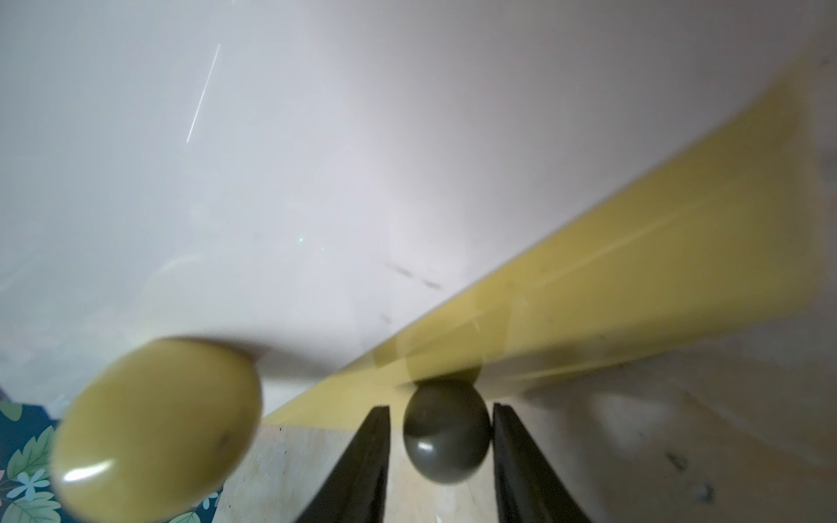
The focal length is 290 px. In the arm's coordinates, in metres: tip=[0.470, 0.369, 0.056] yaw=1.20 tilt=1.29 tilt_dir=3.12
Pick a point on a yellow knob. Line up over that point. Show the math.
Yellow knob: pixel (155, 433)
Spot straight below the gripper: (433, 421)
Offset right in the image ~ 0.010 m (as if seen from straight overhead; perspective puts the point's pixel left of the landing spot)
Offset up in the image ~ -0.012 m
Image right, in the arm's axes = (cos(yaw), sin(yaw)) = (cos(1.20), sin(1.20)) = (0.362, 0.932)
Image up, in the arm's axes = (-sin(yaw), cos(yaw)) = (-0.932, 0.362)
Move = offset right * image right + offset up * image up = 0.010 * (0.362, 0.932) + (-0.012) * (-0.932, 0.362) = (0.015, 0.005) m
New position = tip + move = (0.470, 0.369) + (0.015, 0.005) = (0.485, 0.374) m
Length of the move = sqrt(0.015**2 + 0.005**2) = 0.016 m
Lined up before moving (within 0.02 m)? 0.016 < 0.02, so yes
